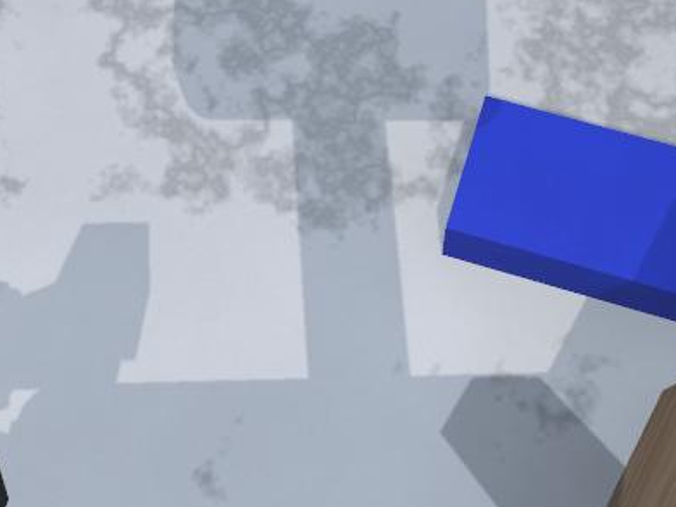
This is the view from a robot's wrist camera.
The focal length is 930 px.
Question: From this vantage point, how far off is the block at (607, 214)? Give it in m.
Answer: Roughly 0.164 m.

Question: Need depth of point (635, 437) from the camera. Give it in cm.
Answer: The camera is 17.1 cm from point (635, 437).

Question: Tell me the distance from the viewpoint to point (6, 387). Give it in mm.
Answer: It's about 181 mm away.

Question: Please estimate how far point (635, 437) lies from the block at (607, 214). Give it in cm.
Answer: Close to 4.2 cm.

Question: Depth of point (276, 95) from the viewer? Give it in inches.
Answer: Around 7.7 in.

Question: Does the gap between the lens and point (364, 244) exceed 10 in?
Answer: No.

